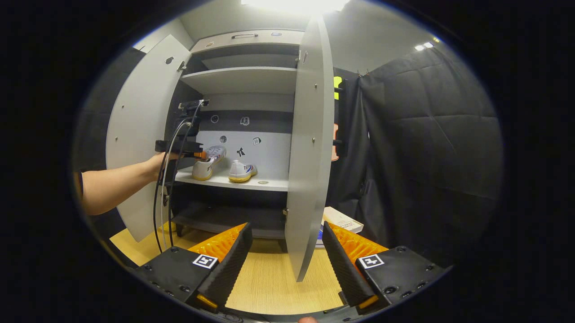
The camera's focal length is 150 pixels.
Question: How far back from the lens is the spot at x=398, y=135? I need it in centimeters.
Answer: That's 66.4 cm.

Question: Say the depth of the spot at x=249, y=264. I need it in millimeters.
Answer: Somewhere near 372 mm.

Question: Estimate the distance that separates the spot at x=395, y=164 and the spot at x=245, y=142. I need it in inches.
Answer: Looks like 35.0 in.

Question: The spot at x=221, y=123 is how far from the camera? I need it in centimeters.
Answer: Somewhere near 64.5 cm.

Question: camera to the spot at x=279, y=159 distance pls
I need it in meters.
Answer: Depth: 0.703 m.

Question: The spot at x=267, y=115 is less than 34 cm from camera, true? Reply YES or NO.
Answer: NO.

